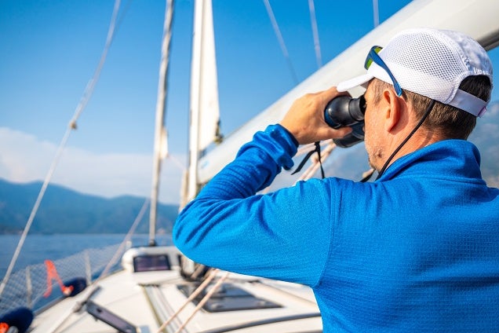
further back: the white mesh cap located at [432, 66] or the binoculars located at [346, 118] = binoculars
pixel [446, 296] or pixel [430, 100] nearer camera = pixel [446, 296]
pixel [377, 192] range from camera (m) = 0.69
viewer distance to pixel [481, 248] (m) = 0.68
